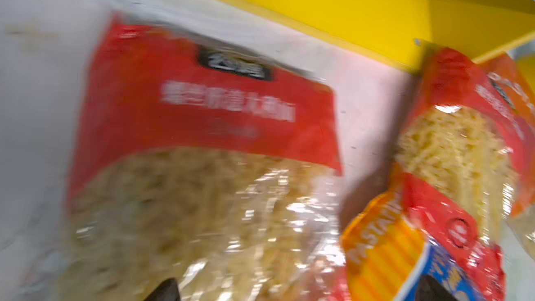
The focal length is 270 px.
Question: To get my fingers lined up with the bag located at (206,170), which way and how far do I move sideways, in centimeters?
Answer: 4.5 to the left

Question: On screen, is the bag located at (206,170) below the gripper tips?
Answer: no

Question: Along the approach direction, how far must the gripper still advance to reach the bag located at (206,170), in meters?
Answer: 0.059

